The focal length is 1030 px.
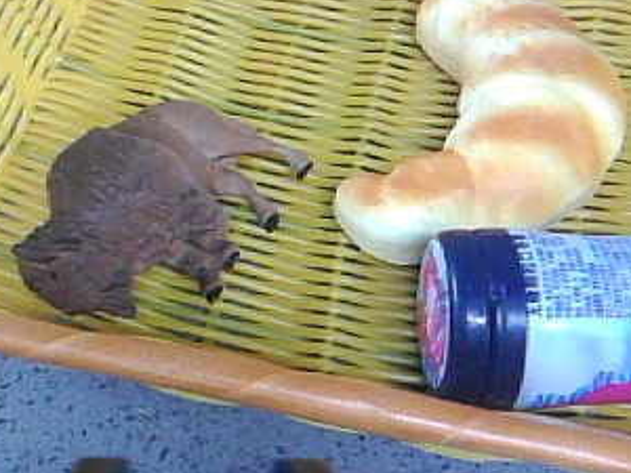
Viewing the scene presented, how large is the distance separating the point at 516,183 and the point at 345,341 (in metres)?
0.065

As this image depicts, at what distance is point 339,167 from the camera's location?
1.103 ft

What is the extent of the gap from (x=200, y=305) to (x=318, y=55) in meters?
0.110

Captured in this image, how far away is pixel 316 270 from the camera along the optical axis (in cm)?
31.1

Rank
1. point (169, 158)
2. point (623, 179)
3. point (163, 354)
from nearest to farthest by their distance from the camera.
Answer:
point (163, 354), point (169, 158), point (623, 179)

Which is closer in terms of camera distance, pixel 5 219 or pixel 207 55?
pixel 5 219

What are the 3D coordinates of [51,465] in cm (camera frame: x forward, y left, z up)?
(27.6, 7.2, -6.3)

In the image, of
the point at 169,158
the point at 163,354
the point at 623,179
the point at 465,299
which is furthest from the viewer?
the point at 623,179

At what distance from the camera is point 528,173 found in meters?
0.303

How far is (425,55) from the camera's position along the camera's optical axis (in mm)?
367

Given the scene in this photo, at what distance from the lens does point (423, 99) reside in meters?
0.355

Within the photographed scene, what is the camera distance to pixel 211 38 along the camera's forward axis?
0.362m

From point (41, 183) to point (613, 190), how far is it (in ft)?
0.587

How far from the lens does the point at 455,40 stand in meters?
0.349

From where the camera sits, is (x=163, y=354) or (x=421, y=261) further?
(x=421, y=261)

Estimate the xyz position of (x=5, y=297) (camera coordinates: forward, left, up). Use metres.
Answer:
(0.286, 0.088, -0.017)

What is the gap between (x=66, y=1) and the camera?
351 millimetres

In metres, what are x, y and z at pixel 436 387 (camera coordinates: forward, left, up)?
(0.279, -0.032, -0.040)

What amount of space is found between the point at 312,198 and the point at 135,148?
6.1 centimetres

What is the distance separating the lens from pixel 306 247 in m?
0.314

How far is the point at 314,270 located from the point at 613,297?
0.086m

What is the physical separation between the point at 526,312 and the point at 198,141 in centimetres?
10.9

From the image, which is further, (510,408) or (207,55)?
(207,55)
